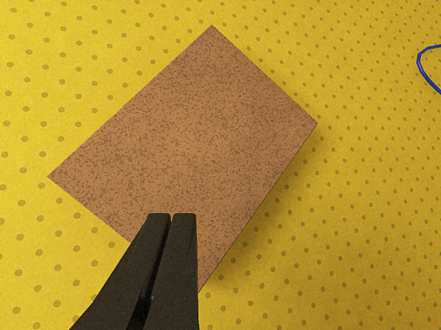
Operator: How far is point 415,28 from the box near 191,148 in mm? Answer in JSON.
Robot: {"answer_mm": 329}
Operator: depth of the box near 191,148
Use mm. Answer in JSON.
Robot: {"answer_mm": 168}
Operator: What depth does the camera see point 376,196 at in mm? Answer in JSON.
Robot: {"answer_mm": 250}
